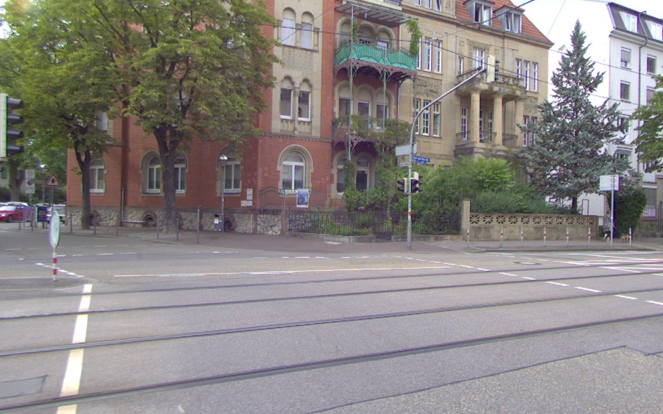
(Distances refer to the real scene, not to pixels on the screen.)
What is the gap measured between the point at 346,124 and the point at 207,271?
16.2 metres

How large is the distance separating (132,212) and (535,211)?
2426cm

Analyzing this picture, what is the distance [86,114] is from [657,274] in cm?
3168

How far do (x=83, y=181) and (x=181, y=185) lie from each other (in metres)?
5.44

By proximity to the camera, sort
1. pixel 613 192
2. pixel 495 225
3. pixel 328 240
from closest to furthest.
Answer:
pixel 328 240, pixel 495 225, pixel 613 192

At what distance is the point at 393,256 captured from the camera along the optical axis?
1403 centimetres

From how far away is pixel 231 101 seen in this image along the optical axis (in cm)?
1910

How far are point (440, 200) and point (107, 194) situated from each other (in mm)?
20946

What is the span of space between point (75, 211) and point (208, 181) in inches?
423

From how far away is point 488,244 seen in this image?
19.6 meters

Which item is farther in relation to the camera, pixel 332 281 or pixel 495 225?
pixel 495 225

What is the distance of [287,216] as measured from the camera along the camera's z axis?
2273cm

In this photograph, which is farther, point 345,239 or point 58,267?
point 345,239

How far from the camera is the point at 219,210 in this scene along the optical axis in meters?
25.4

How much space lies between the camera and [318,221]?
21.8m

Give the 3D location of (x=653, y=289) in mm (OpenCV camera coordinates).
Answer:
(6077, 1490, 8763)

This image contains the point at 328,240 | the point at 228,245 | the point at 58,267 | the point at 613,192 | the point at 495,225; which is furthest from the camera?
the point at 613,192

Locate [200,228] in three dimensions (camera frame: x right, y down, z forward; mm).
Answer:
(-6941, 1091, 23705)

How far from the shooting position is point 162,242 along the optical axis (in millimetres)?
17238

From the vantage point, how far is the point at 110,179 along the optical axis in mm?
28856

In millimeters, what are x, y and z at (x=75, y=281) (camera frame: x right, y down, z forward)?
(-4578, 1277, 7911)

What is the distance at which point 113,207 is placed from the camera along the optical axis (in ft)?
94.2

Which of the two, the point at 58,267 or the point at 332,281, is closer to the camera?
the point at 332,281
